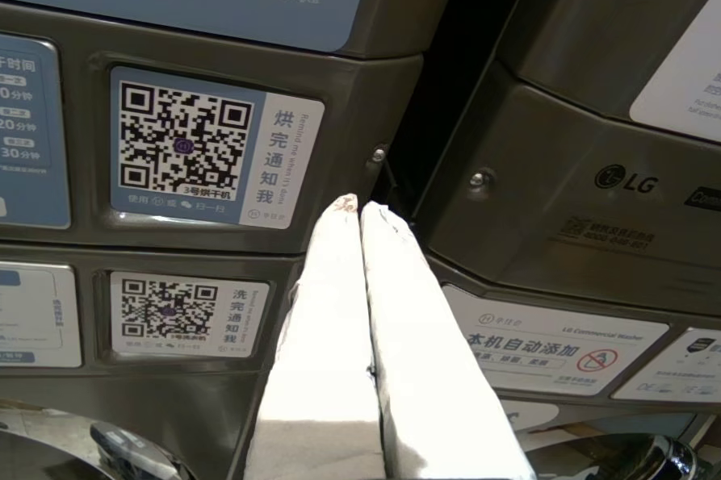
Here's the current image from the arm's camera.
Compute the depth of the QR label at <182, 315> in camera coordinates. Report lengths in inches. Depth: 14 in.
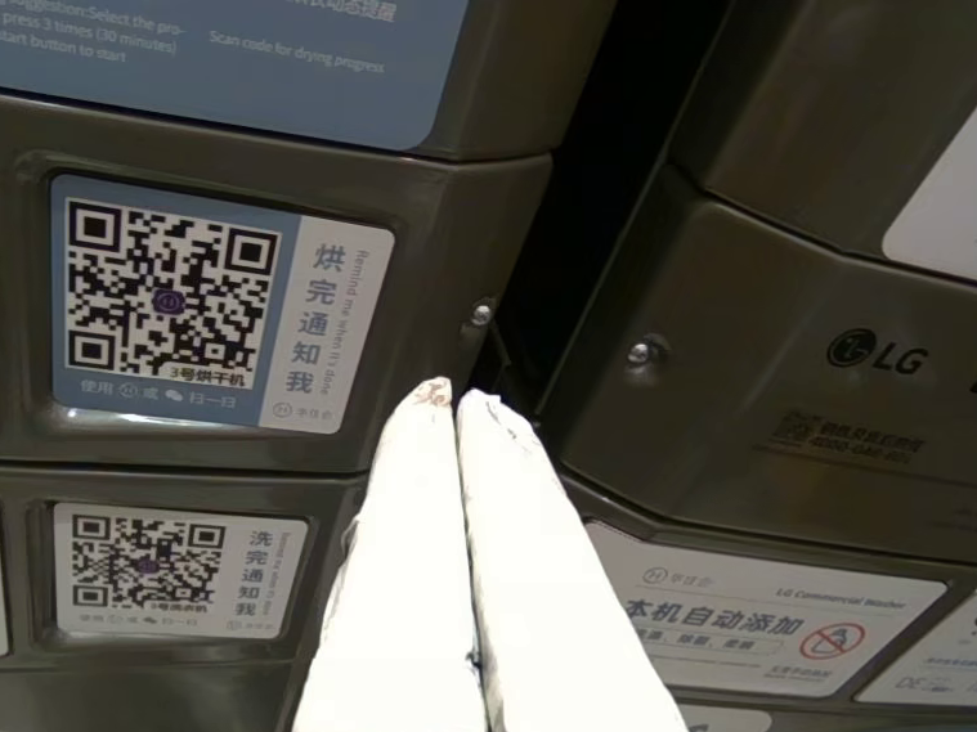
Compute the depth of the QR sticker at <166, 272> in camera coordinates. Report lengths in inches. Depth: 10 in.
